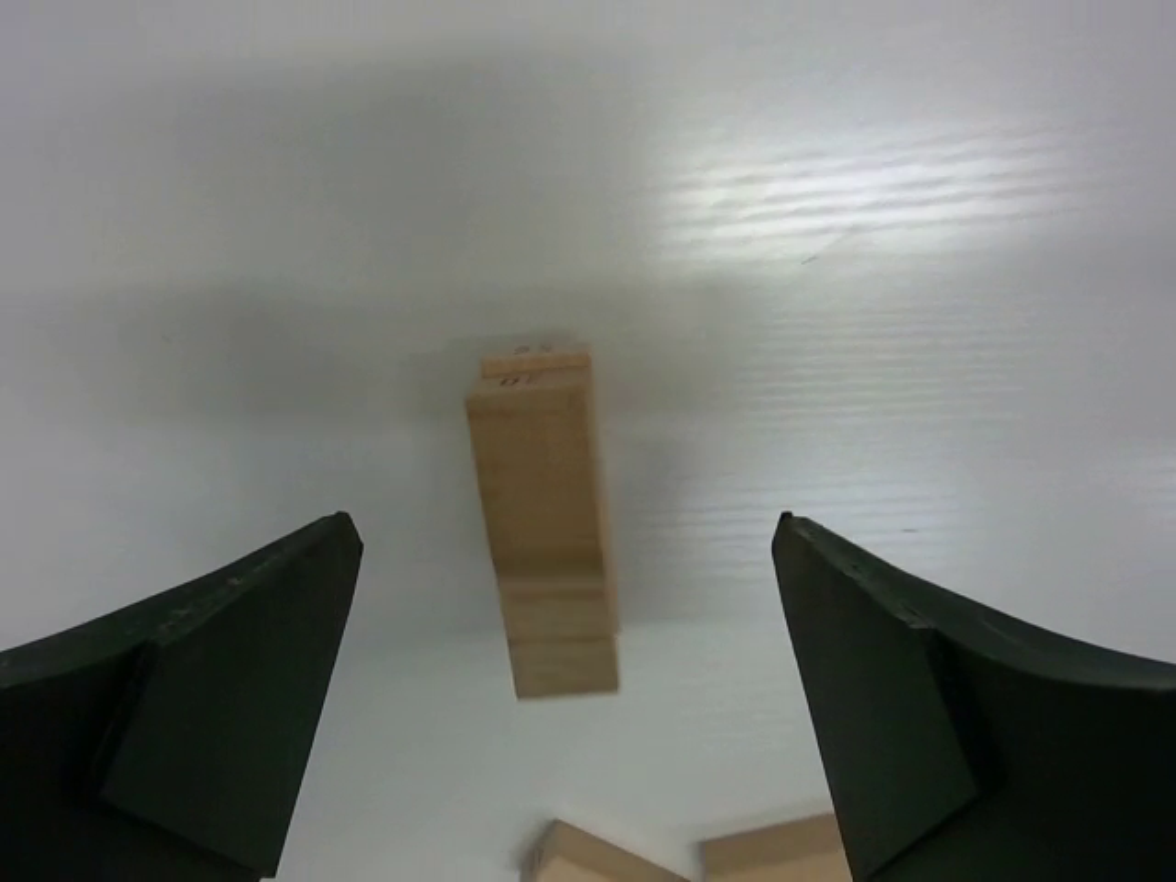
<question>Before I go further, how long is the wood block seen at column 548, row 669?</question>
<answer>2.3 cm.</answer>
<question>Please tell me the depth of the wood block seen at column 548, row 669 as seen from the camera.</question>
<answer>15.9 cm.</answer>
